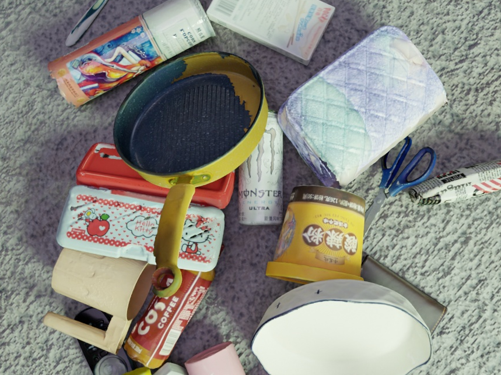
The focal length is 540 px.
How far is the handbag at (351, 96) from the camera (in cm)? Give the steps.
Endpoints: (299, 155), (423, 56)
Actual span ~ 20.0 cm
Span in pixels = sqrt((423 - 299)**2 + (155 - 56)**2) = 159 px
Distance from the camera = focal length * actual span / span in pixels = 540 * 20.0 / 159 = 67.9 cm
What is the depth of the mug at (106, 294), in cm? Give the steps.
Endpoints: (52, 271), (149, 291)
Actual span ~ 12.5 cm
Span in pixels = sqrt((149 - 52)**2 + (291 - 271)**2) = 99 px
Distance from the camera = focal length * actual span / span in pixels = 540 * 12.5 / 99 = 68.2 cm
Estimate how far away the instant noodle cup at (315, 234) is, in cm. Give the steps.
Endpoints: (267, 262), (361, 261)
Actual span ~ 11.6 cm
Span in pixels = sqrt((361 - 267)**2 + (262 - 261)**2) = 94 px
Distance from the camera = focal length * actual span / span in pixels = 540 * 11.6 / 94 = 66.6 cm
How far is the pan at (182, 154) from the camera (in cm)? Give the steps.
Endpoints: (261, 79), (152, 280)
Actual span ~ 26.0 cm
Span in pixels = sqrt((261 - 152)**2 + (280 - 79)**2) = 229 px
Distance from the camera = focal length * actual span / span in pixels = 540 * 26.0 / 229 = 61.3 cm
